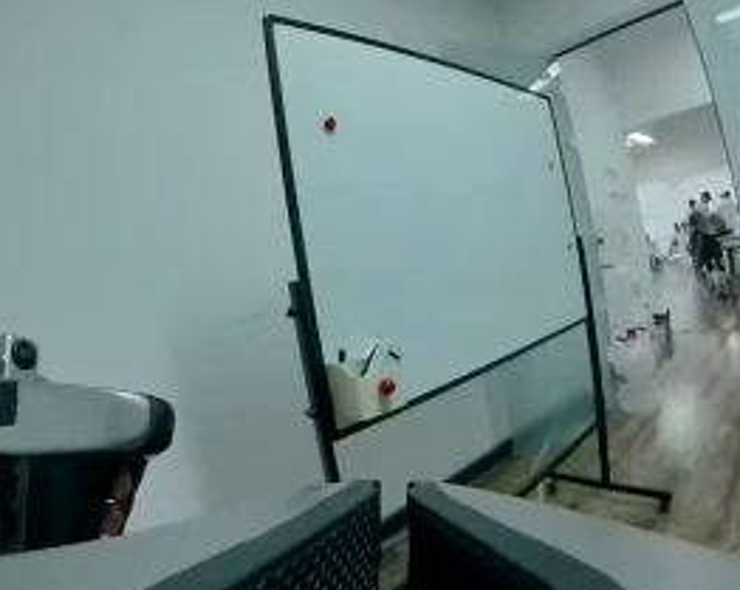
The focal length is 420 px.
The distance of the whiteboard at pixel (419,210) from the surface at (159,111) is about 1.01 meters.
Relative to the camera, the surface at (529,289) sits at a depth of 1.31 meters.
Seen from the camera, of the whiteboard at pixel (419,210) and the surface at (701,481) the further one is the surface at (701,481).
